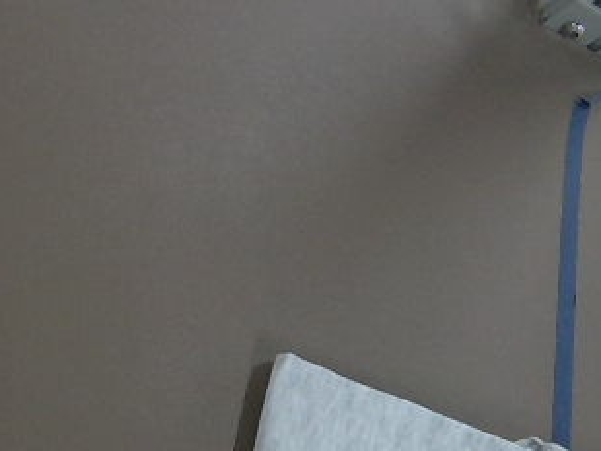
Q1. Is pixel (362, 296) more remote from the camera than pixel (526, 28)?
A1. Nope

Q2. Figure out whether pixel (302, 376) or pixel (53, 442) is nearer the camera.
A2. Pixel (53, 442)

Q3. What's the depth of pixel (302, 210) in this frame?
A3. About 0.343m

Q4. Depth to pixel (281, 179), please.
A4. About 0.342m

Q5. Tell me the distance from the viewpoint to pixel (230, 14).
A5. About 0.357m

